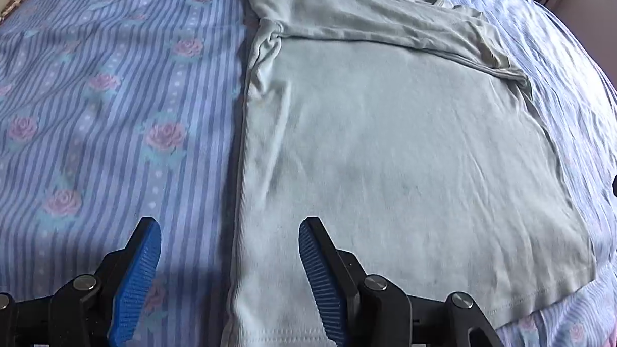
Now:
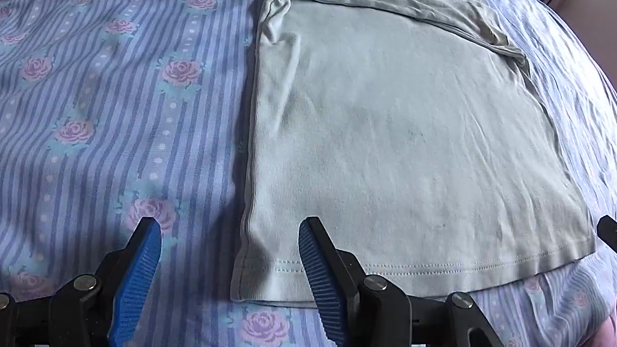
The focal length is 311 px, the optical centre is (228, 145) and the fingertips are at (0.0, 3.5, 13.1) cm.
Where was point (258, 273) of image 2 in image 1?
[245, 345]
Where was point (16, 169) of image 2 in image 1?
[10, 240]
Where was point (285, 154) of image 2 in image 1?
[272, 226]
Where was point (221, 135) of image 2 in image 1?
[207, 206]
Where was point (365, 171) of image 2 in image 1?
[355, 236]
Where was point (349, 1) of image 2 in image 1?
[343, 36]
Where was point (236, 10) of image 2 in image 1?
[223, 55]
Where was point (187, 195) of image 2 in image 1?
[174, 270]
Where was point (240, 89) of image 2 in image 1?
[227, 152]
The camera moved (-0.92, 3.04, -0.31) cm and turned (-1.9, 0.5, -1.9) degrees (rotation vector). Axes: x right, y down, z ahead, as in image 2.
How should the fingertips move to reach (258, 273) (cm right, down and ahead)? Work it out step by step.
In image 1: (245, 345)
Lens distortion: too large to triangulate
Depth by eye ≈ 12.2 cm
Right of the camera ≈ 1.3 cm
Down from the camera ≈ 5.4 cm
From the fingertips = (right, down, depth) − fingertips = (1.3, 5.4, 12.2) − (0.0, 3.5, 13.1) = (1.3, 1.9, -0.9) cm
Would the fingertips close on that exact spot? maybe
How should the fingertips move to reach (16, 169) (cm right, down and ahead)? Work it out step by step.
In image 1: (10, 240)
Lens distortion: too large to triangulate
Depth by eye ≈ 13.8 cm
Right of the camera ≈ -11.4 cm
Down from the camera ≈ 1.3 cm
From the fingertips = (right, down, depth) − fingertips = (-11.4, 1.3, 13.8) − (0.0, 3.5, 13.1) = (-11.4, -2.2, 0.7) cm
Would the fingertips close on that exact spot? no
